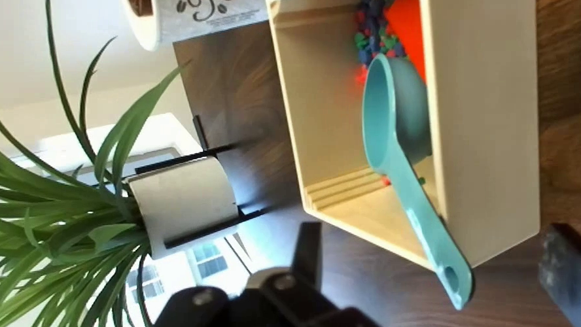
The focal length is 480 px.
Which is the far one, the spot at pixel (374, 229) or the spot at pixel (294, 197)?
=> The spot at pixel (294, 197) lies farther out.
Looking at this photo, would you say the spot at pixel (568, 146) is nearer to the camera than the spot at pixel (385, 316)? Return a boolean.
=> true
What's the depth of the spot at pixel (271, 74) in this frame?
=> Estimated at 46.3 centimeters.
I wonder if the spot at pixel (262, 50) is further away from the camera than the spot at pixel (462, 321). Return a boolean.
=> true
